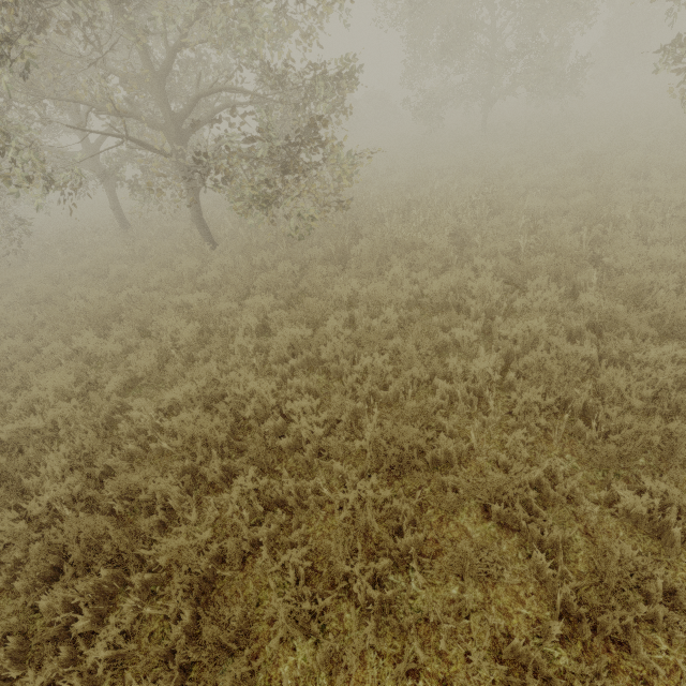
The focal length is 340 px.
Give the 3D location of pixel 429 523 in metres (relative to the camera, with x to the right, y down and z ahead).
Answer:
(0.90, 1.87, 3.56)

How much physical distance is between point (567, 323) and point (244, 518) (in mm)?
5167

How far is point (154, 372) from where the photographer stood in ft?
20.0

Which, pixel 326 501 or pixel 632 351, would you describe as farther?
pixel 632 351

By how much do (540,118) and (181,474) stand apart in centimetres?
2196

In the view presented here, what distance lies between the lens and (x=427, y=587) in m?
3.12

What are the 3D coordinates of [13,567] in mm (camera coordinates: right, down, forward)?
(-3654, 2490, 3803)

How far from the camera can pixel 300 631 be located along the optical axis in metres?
2.93

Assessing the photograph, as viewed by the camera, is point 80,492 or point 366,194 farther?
point 366,194

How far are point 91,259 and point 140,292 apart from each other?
4.46m

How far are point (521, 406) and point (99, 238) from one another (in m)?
16.3

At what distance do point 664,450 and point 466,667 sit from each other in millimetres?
2929

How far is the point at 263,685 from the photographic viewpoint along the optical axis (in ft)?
9.15

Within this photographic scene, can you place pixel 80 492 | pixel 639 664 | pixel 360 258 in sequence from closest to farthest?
pixel 639 664 < pixel 80 492 < pixel 360 258

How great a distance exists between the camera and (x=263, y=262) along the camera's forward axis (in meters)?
9.02

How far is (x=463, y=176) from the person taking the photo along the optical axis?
40.7 feet

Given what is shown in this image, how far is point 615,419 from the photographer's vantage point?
388 centimetres

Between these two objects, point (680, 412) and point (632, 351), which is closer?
point (680, 412)

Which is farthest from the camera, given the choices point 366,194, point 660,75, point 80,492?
point 660,75

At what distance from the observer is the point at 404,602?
287cm

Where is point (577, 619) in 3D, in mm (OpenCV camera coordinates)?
(1891, 2229, 2770)

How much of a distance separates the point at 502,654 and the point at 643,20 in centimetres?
3292

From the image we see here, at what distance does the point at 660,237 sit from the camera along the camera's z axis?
265 inches
